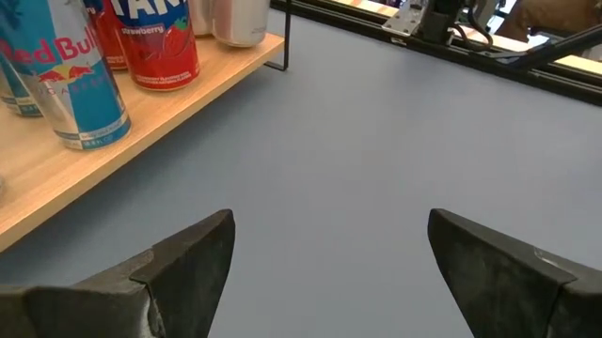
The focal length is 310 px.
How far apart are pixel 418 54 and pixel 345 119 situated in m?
0.273

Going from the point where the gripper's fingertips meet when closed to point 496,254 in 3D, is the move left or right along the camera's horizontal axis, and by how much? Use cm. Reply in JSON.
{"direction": "right", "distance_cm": 3.7}

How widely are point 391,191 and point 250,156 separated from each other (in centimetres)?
15.6

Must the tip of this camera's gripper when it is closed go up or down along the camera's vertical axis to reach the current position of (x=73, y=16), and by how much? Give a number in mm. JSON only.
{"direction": "up", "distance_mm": 112}

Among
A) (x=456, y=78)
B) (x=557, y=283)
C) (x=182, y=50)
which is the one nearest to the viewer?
(x=557, y=283)

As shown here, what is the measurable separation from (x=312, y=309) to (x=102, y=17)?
299 mm

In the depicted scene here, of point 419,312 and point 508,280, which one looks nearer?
point 508,280

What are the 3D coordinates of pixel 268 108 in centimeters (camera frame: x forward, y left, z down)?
(39.7, 4.6, -8.3)

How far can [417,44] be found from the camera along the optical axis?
1.780 feet

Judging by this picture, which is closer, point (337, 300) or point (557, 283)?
point (557, 283)

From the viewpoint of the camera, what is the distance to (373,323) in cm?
22.5

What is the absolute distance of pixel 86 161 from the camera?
0.229 m

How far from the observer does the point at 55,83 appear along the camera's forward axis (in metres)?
0.191

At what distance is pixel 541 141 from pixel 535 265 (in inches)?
17.66

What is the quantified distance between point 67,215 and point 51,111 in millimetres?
98

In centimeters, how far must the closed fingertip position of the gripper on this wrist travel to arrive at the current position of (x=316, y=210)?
18.3

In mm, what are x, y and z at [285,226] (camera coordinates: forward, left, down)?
(275, 16, 49)

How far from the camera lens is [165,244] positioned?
7.7 cm

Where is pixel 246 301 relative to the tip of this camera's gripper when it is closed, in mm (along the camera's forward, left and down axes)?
(116, 52, 78)

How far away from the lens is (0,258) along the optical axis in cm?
22.6

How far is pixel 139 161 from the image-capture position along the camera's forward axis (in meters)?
0.310

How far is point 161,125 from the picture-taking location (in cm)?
26.9

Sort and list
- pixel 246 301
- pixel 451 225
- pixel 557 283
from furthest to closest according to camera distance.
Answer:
pixel 246 301
pixel 451 225
pixel 557 283

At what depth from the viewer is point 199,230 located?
0.282 ft

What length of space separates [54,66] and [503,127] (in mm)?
501

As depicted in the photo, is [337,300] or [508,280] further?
[337,300]

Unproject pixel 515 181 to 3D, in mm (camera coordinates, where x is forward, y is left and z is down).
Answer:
(352, -248, 11)
